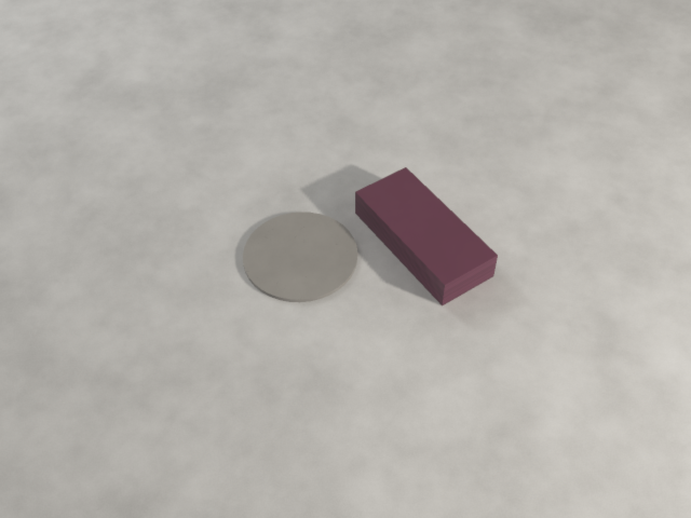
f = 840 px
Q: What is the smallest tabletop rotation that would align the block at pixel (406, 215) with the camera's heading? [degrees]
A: 33 deg
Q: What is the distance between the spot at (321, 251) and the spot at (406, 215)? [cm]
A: 8 centimetres
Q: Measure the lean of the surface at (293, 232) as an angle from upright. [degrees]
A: 90 deg
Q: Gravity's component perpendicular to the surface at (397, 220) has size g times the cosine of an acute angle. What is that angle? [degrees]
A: 0 deg
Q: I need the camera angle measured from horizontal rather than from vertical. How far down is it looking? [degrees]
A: 50 deg
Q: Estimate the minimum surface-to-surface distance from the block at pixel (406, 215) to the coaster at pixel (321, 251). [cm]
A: 2 centimetres
